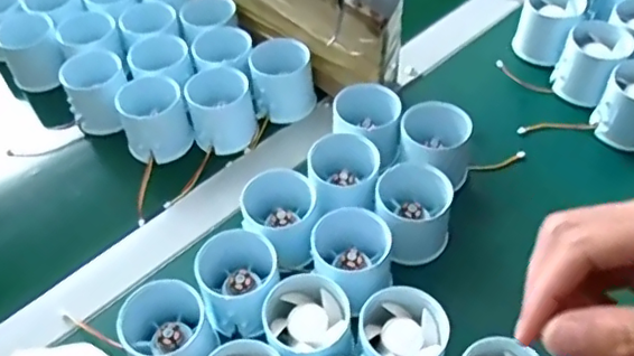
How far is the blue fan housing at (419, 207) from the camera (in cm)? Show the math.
Edge pixels: (413, 162), (413, 265)
Physical size ≈ 7.4 cm
Size in pixels = 265 - 162 = 103 px
Focal length ≈ 630 px
Distance = focal length * physical size / size in pixels = 630 * 7.4 / 103 = 45.3 cm
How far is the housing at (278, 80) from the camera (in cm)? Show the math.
Edge pixels: (282, 37), (282, 124)
Physical size ≈ 7.4 cm
Size in pixels = 124 - 37 = 87 px
Distance = focal length * physical size / size in pixels = 630 * 7.4 / 87 = 53.6 cm
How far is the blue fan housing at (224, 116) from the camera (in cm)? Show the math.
Edge pixels: (211, 67), (232, 154)
Physical size ≈ 7.4 cm
Size in pixels = sqrt((232 - 211)^2 + (154 - 67)^2) = 89 px
Distance = focal length * physical size / size in pixels = 630 * 7.4 / 89 = 52.4 cm
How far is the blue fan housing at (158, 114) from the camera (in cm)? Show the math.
Edge pixels: (142, 77), (167, 163)
Physical size ≈ 7.4 cm
Size in pixels = sqrt((167 - 142)^2 + (163 - 77)^2) = 90 px
Distance = focal length * physical size / size in pixels = 630 * 7.4 / 90 = 51.8 cm
